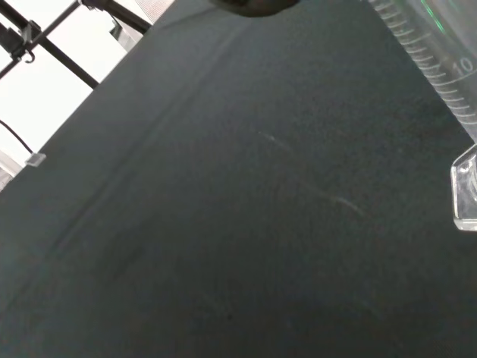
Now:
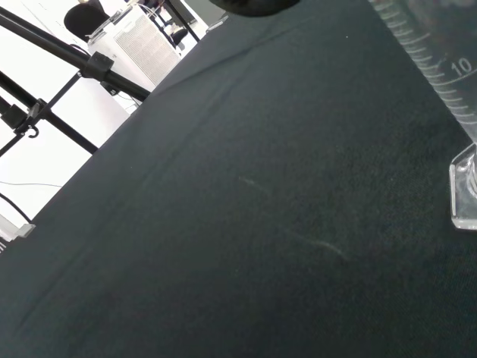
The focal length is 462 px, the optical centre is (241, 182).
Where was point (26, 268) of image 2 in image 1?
[45, 198]
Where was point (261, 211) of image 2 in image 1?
[283, 167]
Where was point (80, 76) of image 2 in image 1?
[81, 4]
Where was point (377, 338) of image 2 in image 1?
[387, 277]
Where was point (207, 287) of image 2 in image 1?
[238, 228]
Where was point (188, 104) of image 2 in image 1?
[196, 46]
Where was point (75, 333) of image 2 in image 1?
[114, 260]
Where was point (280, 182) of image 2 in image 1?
[299, 141]
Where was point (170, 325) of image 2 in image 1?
[207, 258]
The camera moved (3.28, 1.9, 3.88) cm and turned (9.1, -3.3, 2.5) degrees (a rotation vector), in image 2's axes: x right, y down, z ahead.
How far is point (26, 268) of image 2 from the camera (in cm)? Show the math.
Match in image 1: (45, 198)
Lens distortion: small
Without the rotation = (45, 198) rotated by (-9.1, 3.3, -2.5) degrees = (75, 279)
Disparity in x = 75 − 26 = 49 px
Pixels from centre = 75 − 241 = -166 px
Depth = (focal length × move right − pixels from centre × move ahead) ÷ disparity = (462 × 3.28 − (-166) × 3.88) ÷ 49 = (1515.36 − (-644.08)) ÷ 49 = 2159.44 ÷ 49 = 44.1 cm
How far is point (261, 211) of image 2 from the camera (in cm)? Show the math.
Match in image 1: (283, 167)
Lens distortion: small
Without the rotation = (283, 167) rotated by (-9.1, 3.3, -2.5) degrees = (311, 238)
Disparity in x = 311 − 261 = 50 px
Pixels from centre = 311 − 241 = 70 px
Depth = (focal length × move right − pixels from centre × move ahead) ÷ disparity = (462 × 3.28 − 70 × 3.88) ÷ 50 = (1515.36 − 271.6) ÷ 50 = 1243.76 ÷ 50 = 24.9 cm
